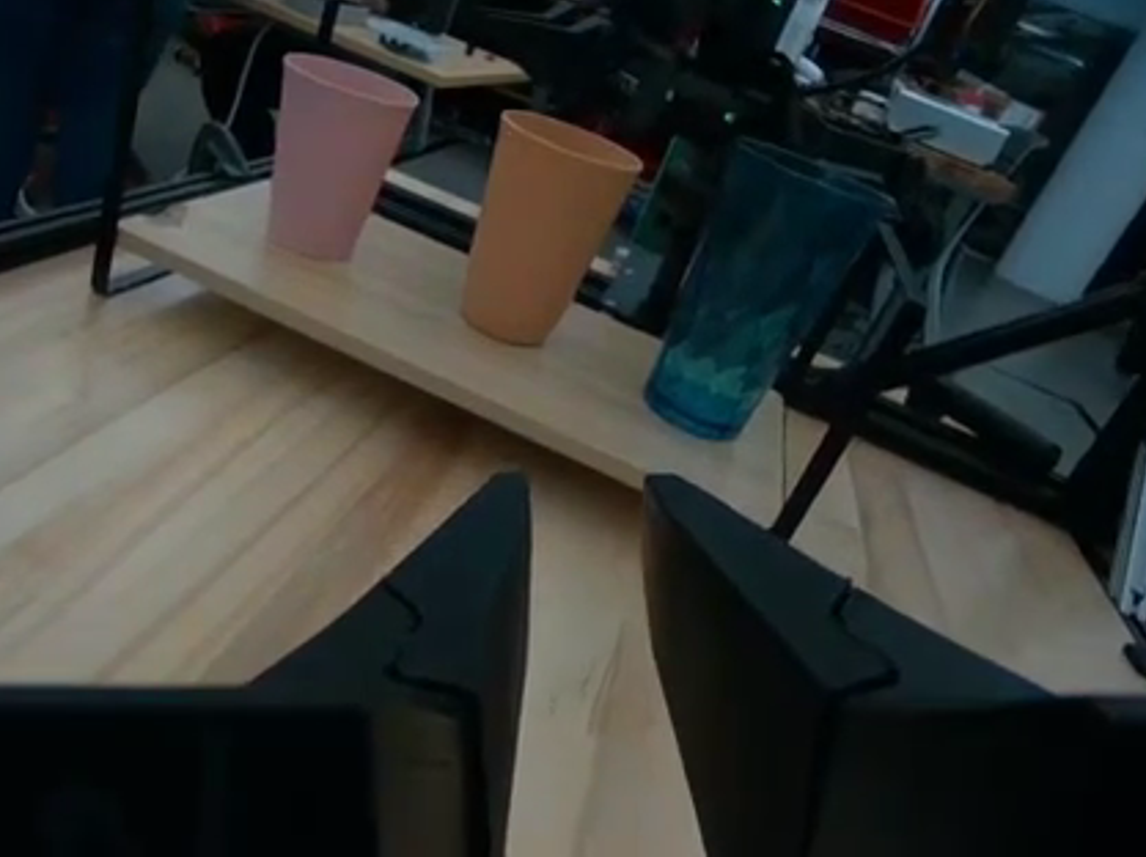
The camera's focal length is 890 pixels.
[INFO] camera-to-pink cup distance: 50.3cm.
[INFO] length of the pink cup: 12.6cm.
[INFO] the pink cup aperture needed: 6.4cm.
